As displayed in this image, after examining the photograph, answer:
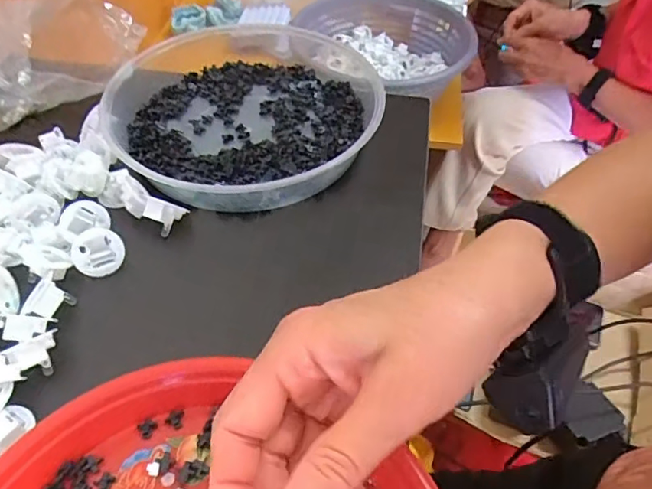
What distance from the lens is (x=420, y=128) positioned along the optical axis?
49.8cm

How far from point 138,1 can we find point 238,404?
113.1cm

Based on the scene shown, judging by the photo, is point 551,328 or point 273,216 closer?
point 551,328

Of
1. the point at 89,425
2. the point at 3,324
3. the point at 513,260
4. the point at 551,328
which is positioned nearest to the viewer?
the point at 513,260

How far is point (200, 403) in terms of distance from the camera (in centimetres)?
30.5

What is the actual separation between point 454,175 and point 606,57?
31.4 centimetres

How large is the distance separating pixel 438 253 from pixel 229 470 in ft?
3.45

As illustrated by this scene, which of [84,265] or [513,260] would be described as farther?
[84,265]

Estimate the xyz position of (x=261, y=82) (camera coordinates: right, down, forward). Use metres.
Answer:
(-0.063, -0.158, 0.523)

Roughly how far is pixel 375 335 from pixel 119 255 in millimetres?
247

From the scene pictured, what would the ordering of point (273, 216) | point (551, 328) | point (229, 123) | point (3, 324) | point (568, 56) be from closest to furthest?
point (551, 328), point (3, 324), point (273, 216), point (229, 123), point (568, 56)

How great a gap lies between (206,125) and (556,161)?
2.538 ft

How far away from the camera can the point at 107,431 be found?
0.29m

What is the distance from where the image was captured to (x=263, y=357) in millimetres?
202

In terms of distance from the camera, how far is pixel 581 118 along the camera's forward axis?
90.4 cm

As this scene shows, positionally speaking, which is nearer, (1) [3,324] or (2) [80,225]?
(1) [3,324]

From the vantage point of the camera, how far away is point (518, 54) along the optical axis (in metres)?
0.90

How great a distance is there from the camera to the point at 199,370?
0.979ft

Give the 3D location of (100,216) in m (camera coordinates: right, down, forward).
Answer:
(-0.165, -0.021, 0.392)

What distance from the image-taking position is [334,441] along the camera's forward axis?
0.18 meters

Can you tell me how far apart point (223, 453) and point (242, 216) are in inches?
9.59

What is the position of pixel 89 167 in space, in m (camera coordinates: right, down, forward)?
(-0.180, -0.059, 0.410)

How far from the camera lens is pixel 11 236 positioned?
0.38 meters
